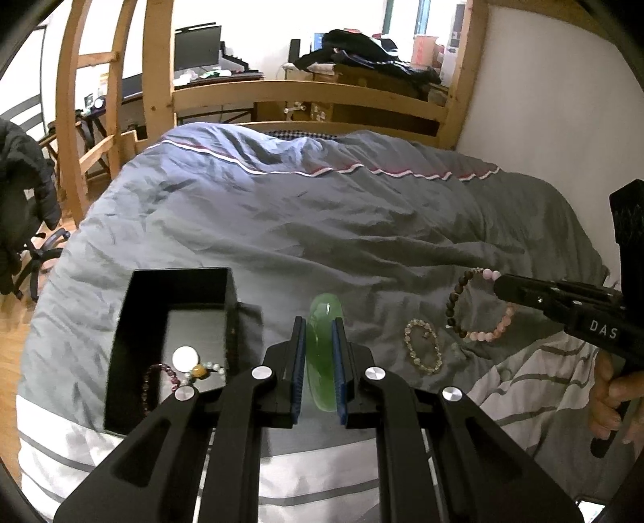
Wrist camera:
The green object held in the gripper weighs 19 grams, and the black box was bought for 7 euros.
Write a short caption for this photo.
Gripper holding a green object over a bed with bracelets
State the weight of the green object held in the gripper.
19 grams
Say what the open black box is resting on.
The open black box is resting on the grey bedding.
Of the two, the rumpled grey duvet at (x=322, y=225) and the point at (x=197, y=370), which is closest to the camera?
The point at (x=197, y=370).
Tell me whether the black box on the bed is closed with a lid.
No, it's open.
